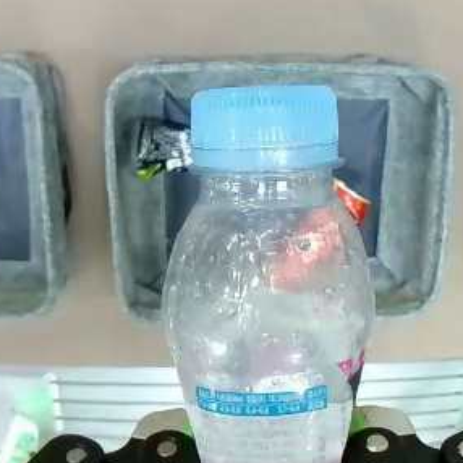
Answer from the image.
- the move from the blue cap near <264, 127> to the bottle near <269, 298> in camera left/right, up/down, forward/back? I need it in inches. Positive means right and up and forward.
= [0.0, -1.2, -0.1]
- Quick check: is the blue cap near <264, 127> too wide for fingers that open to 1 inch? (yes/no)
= No.
